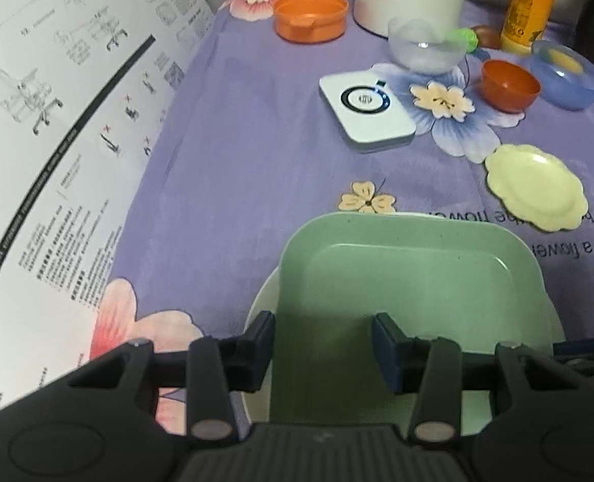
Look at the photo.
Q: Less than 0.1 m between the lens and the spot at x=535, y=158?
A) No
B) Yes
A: A
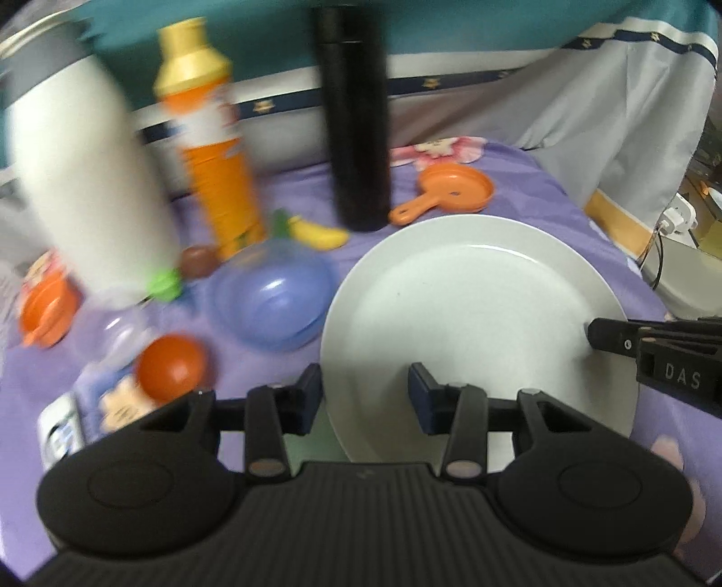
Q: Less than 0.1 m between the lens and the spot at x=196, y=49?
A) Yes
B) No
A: B
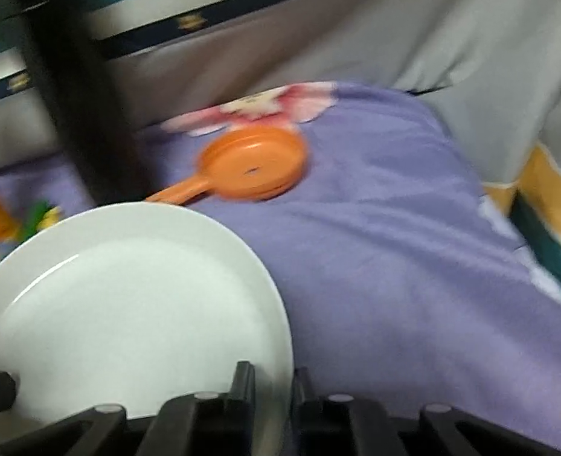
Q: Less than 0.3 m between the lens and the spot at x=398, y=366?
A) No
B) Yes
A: B
